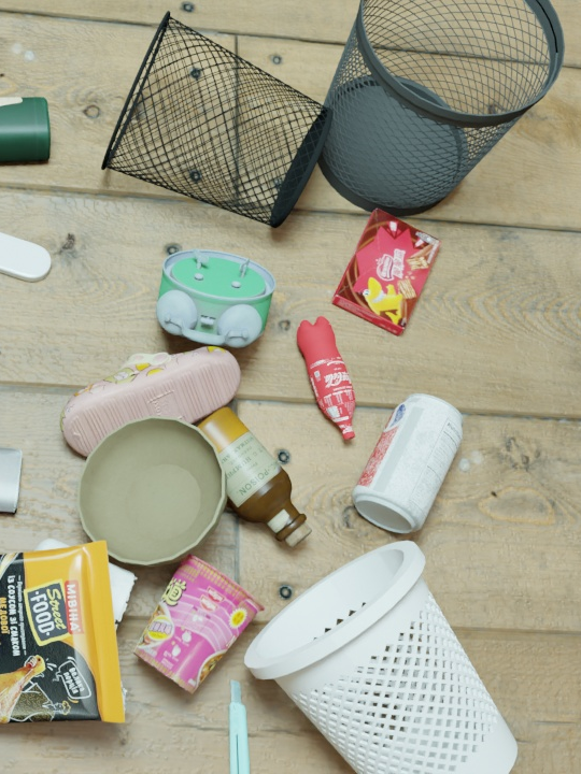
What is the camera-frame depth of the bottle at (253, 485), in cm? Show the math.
Edges: (206, 416), (297, 544)
True size across the view: about 16.3 cm
Apparent size = sqrt((297 - 206)^2 + (544 - 416)^2) = 157 px
Focal length: about 990 px
Distance = focal length * true size / apparent size = 990 * 16.3 / 157 = 102.8 cm
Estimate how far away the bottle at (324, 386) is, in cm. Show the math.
Edges: (309, 321), (348, 441)
True size across the view: about 14.0 cm
Apparent size = sqrt((348 - 309)^2 + (441 - 321)^2) = 126 px
Distance = focal length * true size / apparent size = 990 * 14.0 / 126 = 110.0 cm
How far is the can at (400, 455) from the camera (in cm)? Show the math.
Edges: (440, 399), (379, 527)
True size across the view: about 15.1 cm
Apparent size = sqrt((440 - 379)^2 + (527 - 399)^2) = 142 px
Distance = focal length * true size / apparent size = 990 * 15.1 / 142 = 105.3 cm
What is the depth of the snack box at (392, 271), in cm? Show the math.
Edges: (409, 224), (363, 319)
True size across the view: about 12.3 cm
Apparent size = sqrt((409 - 363)^2 + (319 - 224)^2) = 106 px
Distance = focal length * true size / apparent size = 990 * 12.3 / 106 = 114.9 cm
